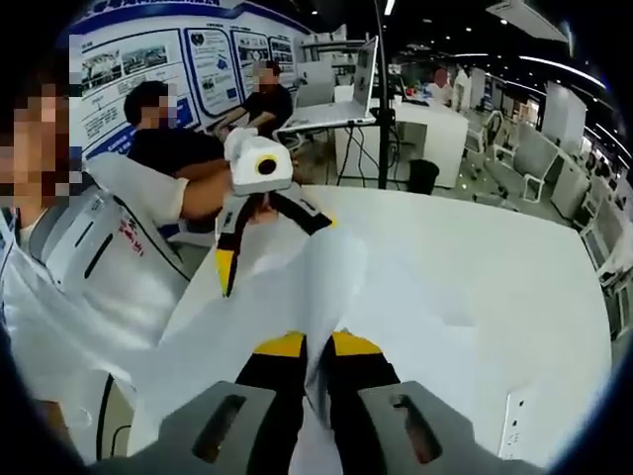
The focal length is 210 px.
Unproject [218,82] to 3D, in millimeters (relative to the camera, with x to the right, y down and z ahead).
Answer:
(-1022, -1634, 1510)

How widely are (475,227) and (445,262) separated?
0.15m

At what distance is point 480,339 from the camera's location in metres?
0.21

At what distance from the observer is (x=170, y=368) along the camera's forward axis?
226 mm

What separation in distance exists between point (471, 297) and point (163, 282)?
1.905ft

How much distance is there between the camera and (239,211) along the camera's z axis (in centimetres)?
23.8

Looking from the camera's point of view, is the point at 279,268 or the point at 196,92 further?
the point at 196,92

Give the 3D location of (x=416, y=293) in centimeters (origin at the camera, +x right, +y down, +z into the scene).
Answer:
(15.5, 8.2, 29.0)

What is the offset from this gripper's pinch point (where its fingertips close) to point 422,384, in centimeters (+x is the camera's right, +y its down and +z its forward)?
(12.4, 12.9, 6.6)

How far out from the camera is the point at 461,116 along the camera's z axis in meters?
1.28

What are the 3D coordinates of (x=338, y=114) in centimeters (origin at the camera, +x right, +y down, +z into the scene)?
(6.6, -37.9, 54.2)

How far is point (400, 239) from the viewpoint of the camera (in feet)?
1.21

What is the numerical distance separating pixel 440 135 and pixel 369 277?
1736 mm

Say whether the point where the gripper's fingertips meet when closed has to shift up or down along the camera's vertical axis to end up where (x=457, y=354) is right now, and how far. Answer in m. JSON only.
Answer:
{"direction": "down", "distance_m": 0.104}

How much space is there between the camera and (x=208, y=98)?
1.47 metres

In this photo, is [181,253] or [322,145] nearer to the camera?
[181,253]

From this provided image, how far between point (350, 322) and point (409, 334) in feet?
0.29

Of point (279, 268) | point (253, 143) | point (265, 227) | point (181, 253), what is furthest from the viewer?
point (181, 253)

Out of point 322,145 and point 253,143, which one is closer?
point 253,143

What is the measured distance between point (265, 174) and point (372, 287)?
8.79 inches

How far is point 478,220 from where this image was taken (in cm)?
38.4

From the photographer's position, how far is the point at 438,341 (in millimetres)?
230

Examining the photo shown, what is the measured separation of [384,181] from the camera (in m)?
0.80

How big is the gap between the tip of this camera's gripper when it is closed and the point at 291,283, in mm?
210

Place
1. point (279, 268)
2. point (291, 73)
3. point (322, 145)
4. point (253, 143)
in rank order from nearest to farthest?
point (253, 143)
point (279, 268)
point (322, 145)
point (291, 73)

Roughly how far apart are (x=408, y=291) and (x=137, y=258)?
484 mm

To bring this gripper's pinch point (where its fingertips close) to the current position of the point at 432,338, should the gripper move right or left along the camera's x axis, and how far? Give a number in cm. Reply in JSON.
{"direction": "right", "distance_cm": 15.1}
